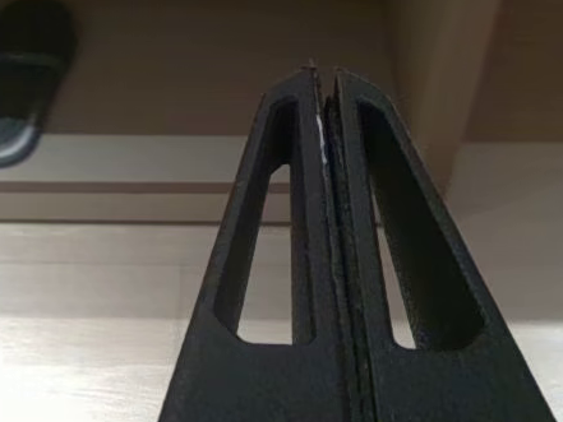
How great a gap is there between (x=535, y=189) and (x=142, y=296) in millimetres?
493

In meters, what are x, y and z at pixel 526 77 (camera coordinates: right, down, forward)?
(0.341, -0.189, 1.157)

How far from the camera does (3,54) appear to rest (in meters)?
0.98

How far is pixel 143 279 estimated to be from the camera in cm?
92.3

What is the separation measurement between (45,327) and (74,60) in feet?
1.15

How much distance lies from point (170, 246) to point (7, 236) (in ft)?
0.62

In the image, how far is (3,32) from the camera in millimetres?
1010

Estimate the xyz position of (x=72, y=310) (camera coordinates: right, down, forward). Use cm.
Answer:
(-22.5, 10.5, 89.5)

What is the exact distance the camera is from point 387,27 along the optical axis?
1083mm

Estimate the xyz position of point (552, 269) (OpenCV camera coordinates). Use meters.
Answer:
(0.305, 0.064, 0.960)

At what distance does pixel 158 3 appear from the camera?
1115mm

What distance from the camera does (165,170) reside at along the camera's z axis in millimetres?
928

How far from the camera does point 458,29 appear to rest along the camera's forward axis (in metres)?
0.77

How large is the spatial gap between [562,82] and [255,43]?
43.2 cm

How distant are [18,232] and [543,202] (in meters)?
0.62

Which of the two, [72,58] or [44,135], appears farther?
[72,58]

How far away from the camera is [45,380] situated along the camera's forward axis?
84.4 cm

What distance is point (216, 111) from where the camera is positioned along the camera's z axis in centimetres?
99.2

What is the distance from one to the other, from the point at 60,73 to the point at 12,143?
130mm
